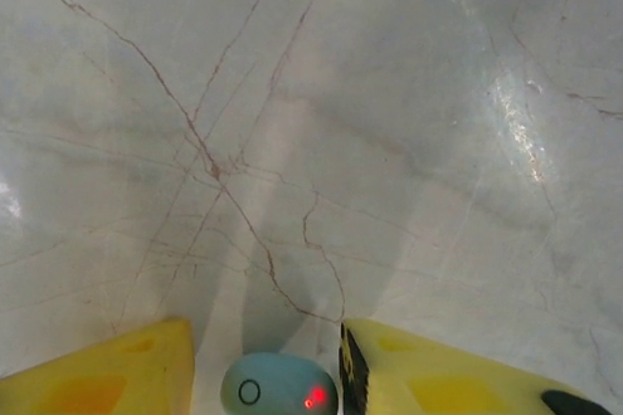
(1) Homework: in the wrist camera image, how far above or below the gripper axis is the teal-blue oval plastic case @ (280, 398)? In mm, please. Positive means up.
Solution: -4
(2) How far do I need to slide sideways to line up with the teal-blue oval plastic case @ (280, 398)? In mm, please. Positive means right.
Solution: 2
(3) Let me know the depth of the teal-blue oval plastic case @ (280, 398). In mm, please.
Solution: 87
